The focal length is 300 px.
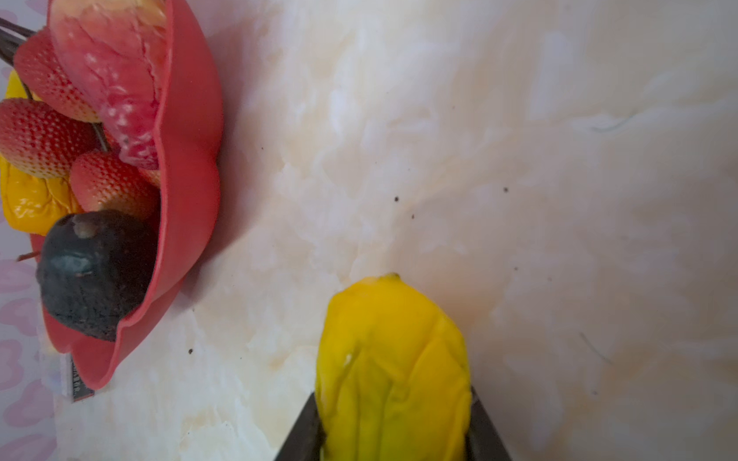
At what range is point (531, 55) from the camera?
0.088 meters

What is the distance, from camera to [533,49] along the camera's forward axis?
8.8 cm

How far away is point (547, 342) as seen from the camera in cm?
8.4

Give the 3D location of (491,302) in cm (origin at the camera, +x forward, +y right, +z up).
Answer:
(9.4, 4.0, -2.2)

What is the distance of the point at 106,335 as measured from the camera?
16.4 centimetres

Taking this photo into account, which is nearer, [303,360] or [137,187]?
[303,360]

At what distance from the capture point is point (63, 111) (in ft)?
0.492

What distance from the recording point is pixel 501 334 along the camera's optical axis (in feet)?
0.301

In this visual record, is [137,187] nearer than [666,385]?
No

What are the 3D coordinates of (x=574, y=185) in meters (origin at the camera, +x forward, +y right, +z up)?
(0.081, 0.059, 0.012)

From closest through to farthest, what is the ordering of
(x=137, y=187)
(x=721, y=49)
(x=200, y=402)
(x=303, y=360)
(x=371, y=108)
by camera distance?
1. (x=721, y=49)
2. (x=371, y=108)
3. (x=303, y=360)
4. (x=137, y=187)
5. (x=200, y=402)

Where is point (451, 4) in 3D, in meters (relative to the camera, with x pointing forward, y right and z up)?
(0.103, 0.029, 0.074)

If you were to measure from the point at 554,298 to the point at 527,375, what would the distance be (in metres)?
0.024

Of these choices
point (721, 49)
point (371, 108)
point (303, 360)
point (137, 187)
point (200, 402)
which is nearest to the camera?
point (721, 49)

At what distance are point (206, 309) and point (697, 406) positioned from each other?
22.6cm

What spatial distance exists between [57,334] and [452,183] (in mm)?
280

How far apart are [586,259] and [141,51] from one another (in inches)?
6.56

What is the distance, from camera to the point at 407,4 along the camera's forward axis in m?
0.114

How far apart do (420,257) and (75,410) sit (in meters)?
0.491

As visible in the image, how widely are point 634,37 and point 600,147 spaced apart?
0.027 metres

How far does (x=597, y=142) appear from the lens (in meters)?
0.078

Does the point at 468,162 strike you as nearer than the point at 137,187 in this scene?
Yes

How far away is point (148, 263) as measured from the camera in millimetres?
145
